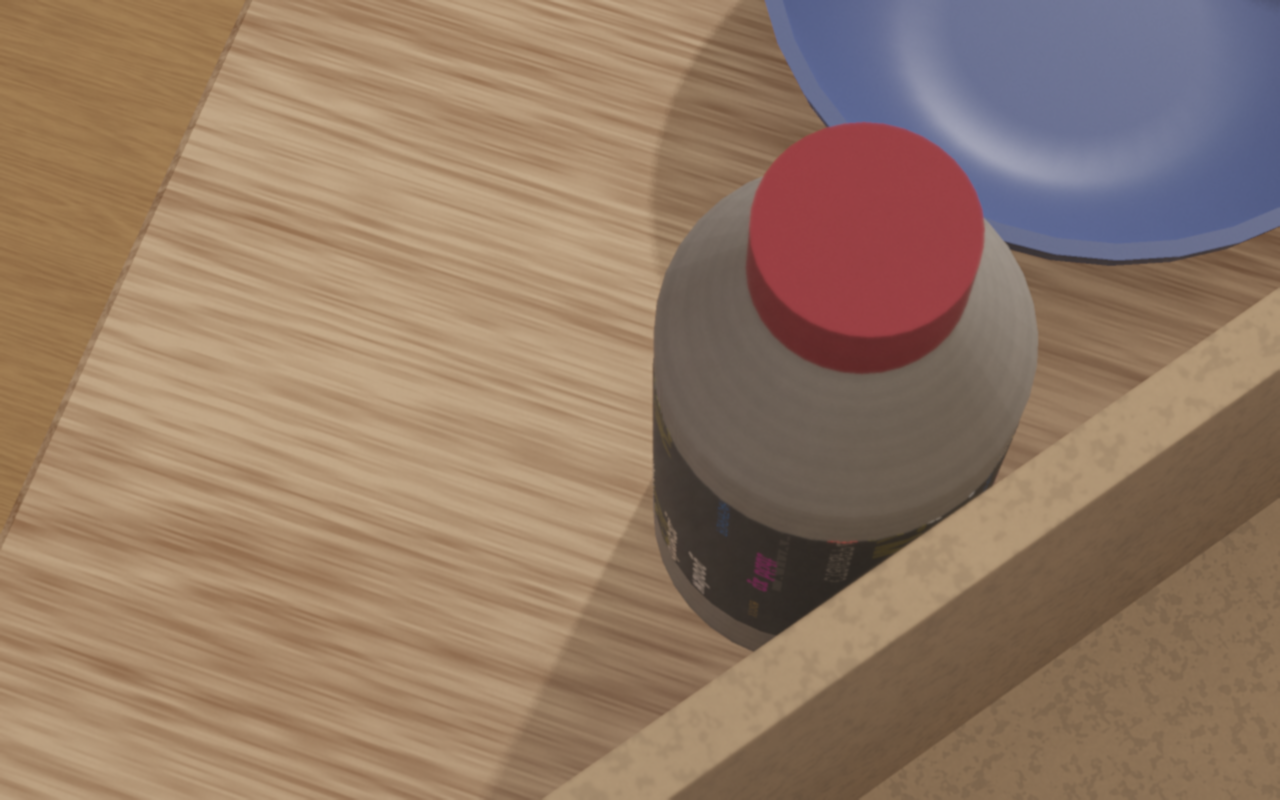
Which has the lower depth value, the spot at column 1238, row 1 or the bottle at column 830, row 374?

The closer one is the bottle at column 830, row 374.

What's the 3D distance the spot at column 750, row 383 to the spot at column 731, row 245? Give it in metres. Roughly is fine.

0.02 meters or so.

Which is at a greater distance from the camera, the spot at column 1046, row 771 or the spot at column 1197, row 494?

Farther: the spot at column 1046, row 771

